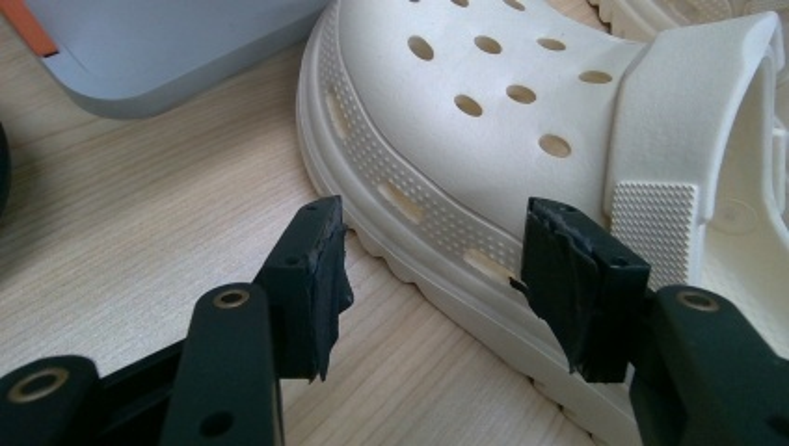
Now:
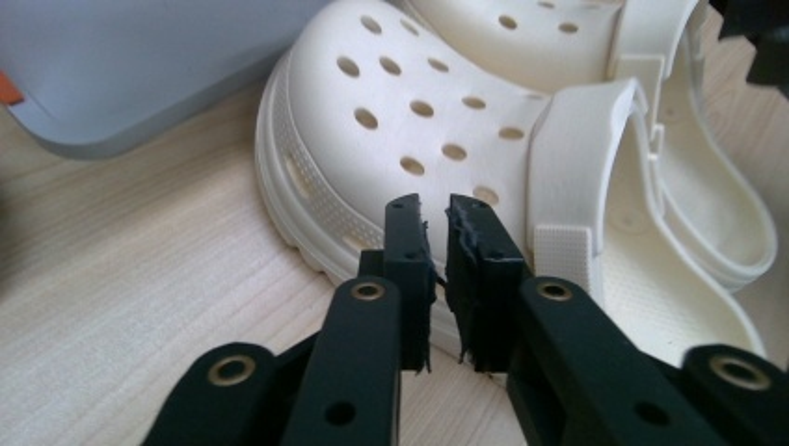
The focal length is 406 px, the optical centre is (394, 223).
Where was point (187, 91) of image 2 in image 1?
[228, 48]
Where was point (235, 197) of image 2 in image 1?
[278, 163]
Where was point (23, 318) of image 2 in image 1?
[51, 285]
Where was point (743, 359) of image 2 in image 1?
on the gripper
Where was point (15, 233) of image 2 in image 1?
[47, 193]
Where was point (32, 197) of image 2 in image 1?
[65, 157]
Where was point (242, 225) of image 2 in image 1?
[285, 194]
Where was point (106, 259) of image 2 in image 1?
[140, 225]
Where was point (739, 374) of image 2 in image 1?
on the gripper
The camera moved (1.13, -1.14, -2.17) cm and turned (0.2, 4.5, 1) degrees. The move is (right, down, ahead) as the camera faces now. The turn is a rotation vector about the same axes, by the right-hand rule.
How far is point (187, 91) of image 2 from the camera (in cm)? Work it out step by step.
Match in image 1: (228, 48)
Lens distortion: small
With the camera's turn undone = (228, 48) rotated by (-0.2, -4.5, -1) degrees = (187, 47)
Parallax in y = 47 - 91 = -44 px
Pixels from centre = 47 - 223 = -176 px
Depth = (focal length * move down - pixels from centre * move ahead) / parallax = (406 * (-1.14) - (-176) * (-2.17)) / (-44) = (-462.84 - 381.92) / (-44) = -844.76 / (-44) = 19.2 cm
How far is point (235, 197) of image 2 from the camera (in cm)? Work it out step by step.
Match in image 1: (278, 163)
Lens distortion: small
With the camera's turn undone = (278, 163) rotated by (-0.2, -4.5, -1) degrees = (242, 165)
Parallax in y = 165 - 197 = -32 px
Pixels from centre = 165 - 223 = -58 px
Depth = (focal length * move down - pixels from centre * move ahead) / parallax = (406 * (-1.14) - (-58) * (-2.17)) / (-32) = (-462.84 - 125.86) / (-32) = -588.7 / (-32) = 18.4 cm
